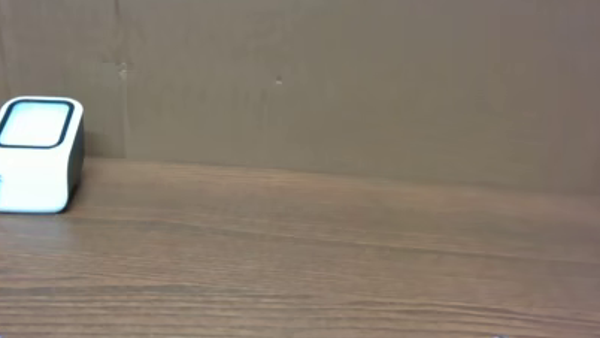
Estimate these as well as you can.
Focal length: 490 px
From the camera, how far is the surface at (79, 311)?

35.2 cm

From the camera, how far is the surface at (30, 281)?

37.4 cm

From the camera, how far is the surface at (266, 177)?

62.3 cm

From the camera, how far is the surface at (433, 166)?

65.2 cm

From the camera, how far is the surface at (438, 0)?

56.9 cm

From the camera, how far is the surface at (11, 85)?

57.5 cm

